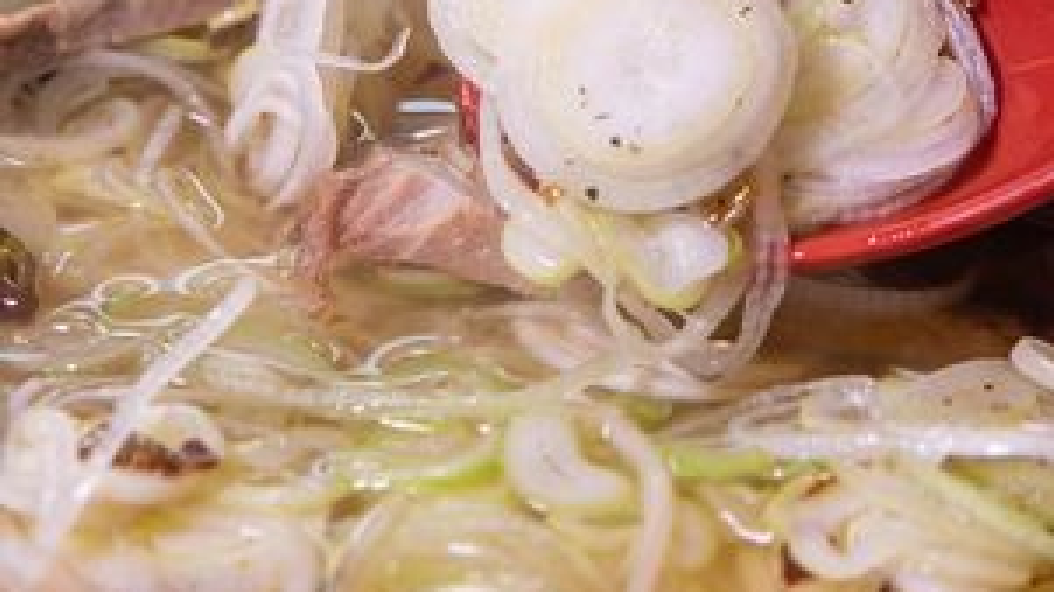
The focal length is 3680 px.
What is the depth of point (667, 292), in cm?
31.6
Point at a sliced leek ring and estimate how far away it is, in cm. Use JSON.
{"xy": [649, 82], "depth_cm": 30.8}
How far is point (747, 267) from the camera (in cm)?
32.0
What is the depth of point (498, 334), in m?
0.334
